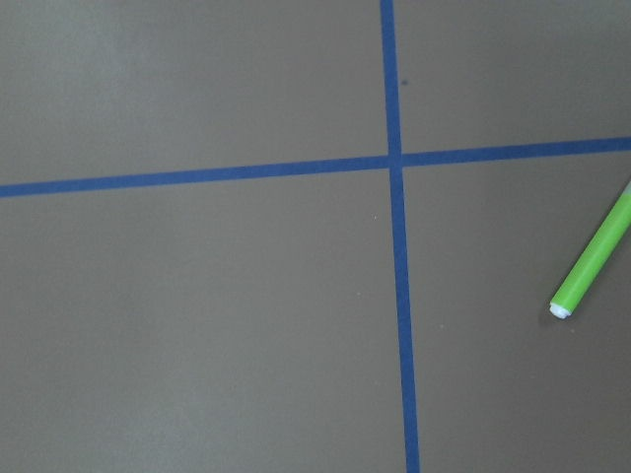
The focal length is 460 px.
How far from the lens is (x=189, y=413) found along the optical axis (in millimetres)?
373

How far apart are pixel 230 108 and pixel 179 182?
72 millimetres

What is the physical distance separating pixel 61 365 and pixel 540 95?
1.447ft

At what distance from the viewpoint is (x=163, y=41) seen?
375 millimetres

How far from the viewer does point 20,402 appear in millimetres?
390

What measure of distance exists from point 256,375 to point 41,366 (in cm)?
18.7

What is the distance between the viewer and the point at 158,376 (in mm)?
376

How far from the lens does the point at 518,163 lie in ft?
1.13

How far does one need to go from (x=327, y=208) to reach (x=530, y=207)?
153mm

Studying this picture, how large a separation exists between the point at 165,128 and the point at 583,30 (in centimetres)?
33.1

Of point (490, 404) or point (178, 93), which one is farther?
point (178, 93)

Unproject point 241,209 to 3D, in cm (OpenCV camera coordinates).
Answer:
(-6.0, -2.3, 36.8)

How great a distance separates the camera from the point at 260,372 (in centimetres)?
36.6

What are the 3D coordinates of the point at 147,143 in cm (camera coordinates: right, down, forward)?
(-13.8, -7.8, 37.7)

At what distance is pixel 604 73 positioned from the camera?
337mm

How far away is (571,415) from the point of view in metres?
0.34

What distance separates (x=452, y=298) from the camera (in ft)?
1.15

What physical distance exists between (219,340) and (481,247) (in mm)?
218

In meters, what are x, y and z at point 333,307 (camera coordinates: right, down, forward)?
(0.014, 0.055, 0.360)
